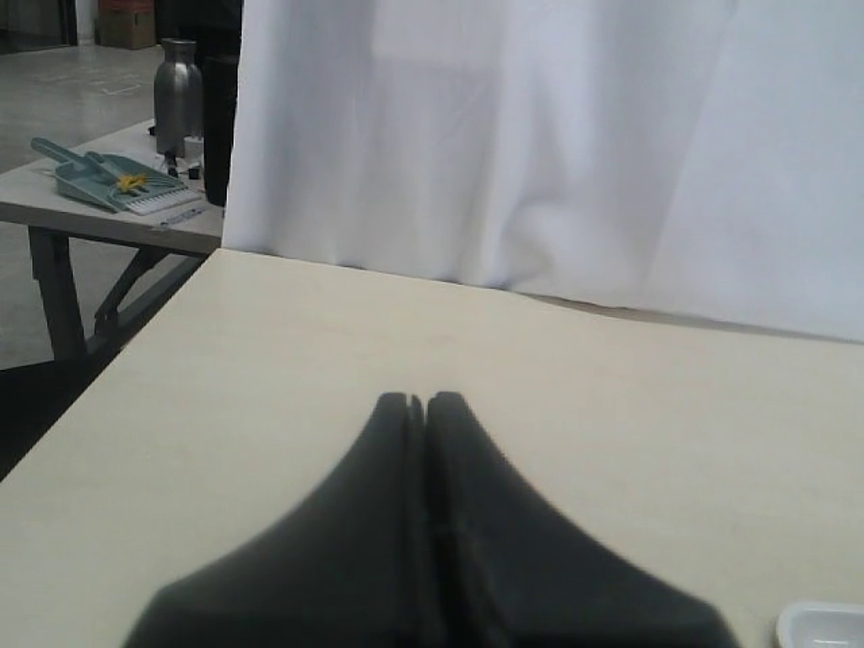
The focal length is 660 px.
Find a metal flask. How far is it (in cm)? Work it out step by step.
Position in the image: (178, 87)
Edges: (178, 39), (178, 155)
Span in the image = 155 - 39 = 116 px
True span ≈ 15.1 cm
Depth = focal length × true span / span in the image = 660 × 15.1 / 116 = 85.9 cm
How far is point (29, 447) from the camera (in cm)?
42.8
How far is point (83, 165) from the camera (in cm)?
79.3
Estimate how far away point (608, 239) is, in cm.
63.4
